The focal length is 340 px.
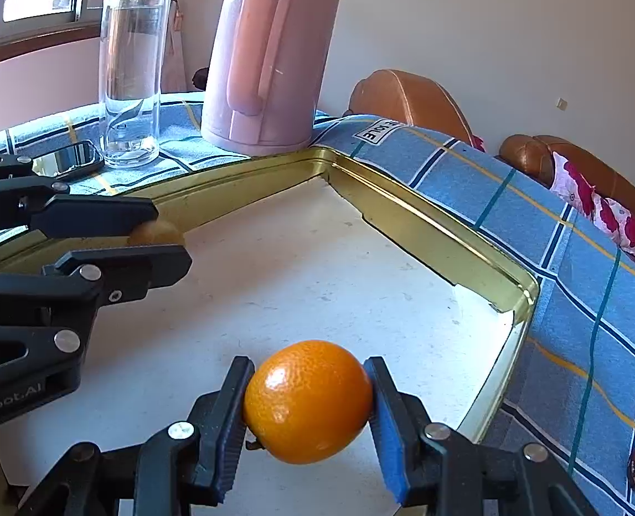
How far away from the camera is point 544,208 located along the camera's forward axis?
30.2 centimetres

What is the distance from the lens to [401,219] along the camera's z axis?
0.249 meters

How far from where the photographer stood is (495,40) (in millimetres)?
1812

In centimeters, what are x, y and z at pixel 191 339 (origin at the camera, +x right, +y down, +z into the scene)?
(-6.1, 3.9, 15.4)

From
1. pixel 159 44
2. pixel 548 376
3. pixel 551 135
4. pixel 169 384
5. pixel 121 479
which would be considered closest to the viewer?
pixel 121 479

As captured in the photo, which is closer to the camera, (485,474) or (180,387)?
(485,474)

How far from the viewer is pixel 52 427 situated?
0.097 meters

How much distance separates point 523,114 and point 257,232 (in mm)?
2716

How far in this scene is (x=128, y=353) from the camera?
137mm

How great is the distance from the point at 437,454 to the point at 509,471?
0.020 metres

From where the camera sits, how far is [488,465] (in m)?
0.064

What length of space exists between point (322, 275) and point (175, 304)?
0.091 meters

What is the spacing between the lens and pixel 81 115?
0.314 metres

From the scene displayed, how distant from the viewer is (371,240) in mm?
253

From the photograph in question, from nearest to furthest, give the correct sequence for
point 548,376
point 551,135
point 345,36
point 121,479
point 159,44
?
point 121,479, point 548,376, point 159,44, point 345,36, point 551,135

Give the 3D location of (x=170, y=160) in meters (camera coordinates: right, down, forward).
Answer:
(-0.145, -0.098, 0.306)

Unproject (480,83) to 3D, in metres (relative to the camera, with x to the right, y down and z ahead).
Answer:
(1.187, -1.276, 2.031)

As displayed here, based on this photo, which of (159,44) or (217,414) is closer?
(217,414)

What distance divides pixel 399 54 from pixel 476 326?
2347 mm

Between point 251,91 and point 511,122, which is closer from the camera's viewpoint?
point 251,91

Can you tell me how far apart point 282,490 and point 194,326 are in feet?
0.294

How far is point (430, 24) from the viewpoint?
182.6cm
